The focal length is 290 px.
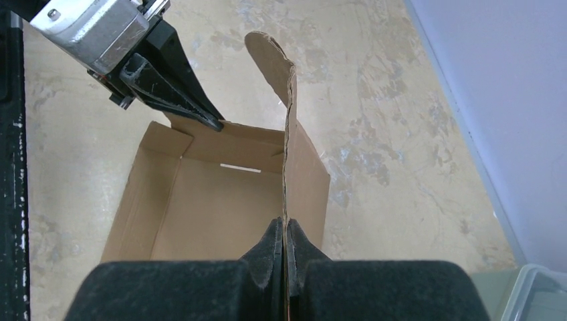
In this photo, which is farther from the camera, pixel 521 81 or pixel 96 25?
pixel 521 81

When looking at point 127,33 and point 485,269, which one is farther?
point 485,269

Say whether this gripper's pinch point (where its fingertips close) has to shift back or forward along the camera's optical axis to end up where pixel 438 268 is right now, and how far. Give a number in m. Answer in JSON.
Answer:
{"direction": "back", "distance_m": 0.114}

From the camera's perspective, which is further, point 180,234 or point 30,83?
point 30,83

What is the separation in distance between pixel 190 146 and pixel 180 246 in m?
0.135

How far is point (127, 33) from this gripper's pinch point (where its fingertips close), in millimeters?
134

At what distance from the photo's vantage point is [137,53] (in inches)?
8.37

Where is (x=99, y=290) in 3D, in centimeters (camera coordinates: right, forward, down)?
(-2.1, 3.2, 1.4)

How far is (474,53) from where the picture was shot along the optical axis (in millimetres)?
528

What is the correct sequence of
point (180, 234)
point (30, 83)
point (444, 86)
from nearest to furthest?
point (180, 234), point (30, 83), point (444, 86)

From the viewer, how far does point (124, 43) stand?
16.2cm

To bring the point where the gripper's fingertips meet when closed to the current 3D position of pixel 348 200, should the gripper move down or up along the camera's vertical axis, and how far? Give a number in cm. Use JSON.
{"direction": "down", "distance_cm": 3.2}

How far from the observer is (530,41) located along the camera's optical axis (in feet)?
1.439

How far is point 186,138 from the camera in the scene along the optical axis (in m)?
0.370

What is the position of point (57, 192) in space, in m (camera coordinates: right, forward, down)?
(-0.321, 0.397, 0.039)

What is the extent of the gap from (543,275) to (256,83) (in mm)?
479

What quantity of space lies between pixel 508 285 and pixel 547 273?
44mm

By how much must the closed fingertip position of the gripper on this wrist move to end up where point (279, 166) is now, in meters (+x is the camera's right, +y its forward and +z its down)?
(-0.011, 0.244, -0.024)

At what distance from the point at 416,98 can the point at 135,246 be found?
0.526 meters

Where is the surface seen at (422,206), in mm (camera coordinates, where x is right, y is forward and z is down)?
(223, 483, 70)

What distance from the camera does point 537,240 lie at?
1.573ft

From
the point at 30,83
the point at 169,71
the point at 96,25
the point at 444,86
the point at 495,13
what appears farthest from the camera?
the point at 444,86

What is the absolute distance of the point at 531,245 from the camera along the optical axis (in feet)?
1.592

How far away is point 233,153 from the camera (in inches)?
15.00

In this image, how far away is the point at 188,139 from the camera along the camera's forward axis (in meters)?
0.371

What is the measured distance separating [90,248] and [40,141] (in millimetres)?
175

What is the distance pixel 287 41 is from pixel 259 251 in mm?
508
